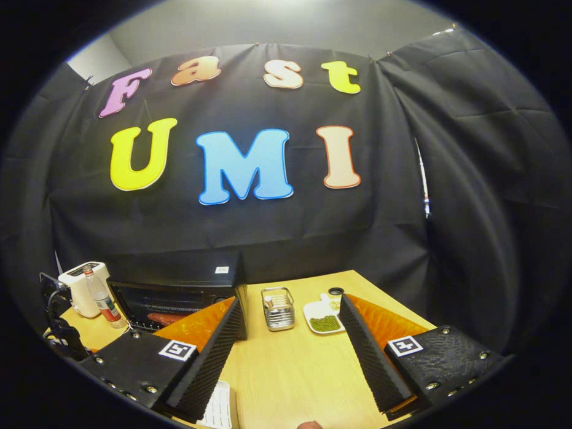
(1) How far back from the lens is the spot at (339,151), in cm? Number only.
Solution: 78
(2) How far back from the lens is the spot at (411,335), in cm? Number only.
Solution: 7
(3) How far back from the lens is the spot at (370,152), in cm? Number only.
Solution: 80
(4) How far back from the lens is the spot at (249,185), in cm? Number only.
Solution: 71
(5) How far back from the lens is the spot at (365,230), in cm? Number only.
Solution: 80
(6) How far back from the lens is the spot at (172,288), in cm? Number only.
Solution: 33
